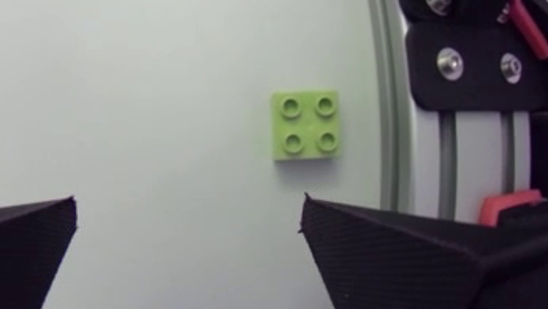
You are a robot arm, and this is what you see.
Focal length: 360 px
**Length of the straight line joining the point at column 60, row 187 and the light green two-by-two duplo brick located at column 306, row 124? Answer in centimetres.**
13.7

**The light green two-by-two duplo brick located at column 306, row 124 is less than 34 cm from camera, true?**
yes

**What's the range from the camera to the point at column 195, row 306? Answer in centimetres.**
18.1

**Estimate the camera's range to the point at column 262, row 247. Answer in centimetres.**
18.3

